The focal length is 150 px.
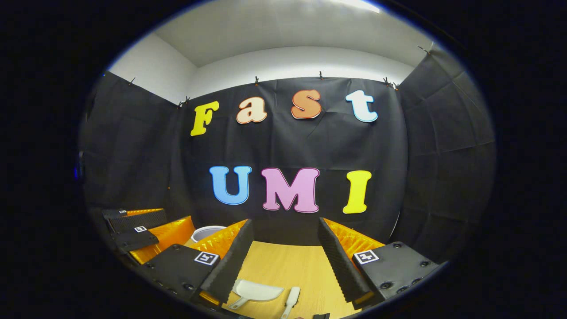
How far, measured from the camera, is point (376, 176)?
2.074 feet

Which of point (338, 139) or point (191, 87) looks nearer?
point (338, 139)

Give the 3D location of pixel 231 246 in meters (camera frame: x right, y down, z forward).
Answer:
(-0.040, 0.072, 0.085)

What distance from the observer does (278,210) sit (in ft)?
2.381

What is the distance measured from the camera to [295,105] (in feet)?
2.287

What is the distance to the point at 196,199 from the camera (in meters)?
0.820

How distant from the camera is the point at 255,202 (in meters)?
0.750

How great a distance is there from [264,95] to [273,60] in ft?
1.491

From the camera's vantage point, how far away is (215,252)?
7.1cm

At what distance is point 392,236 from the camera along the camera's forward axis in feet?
1.915

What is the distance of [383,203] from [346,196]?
0.247 m

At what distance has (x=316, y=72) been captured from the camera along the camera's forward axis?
0.732m

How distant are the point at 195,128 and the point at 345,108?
3.137 feet

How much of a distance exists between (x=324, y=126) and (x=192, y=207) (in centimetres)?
103.1

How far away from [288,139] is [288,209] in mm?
417

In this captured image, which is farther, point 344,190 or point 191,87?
point 191,87

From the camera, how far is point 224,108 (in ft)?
2.573

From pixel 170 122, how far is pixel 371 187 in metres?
1.415

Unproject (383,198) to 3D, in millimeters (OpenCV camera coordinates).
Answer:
(550, 224, 620)

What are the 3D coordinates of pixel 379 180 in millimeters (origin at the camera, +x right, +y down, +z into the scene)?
(505, 103, 628)
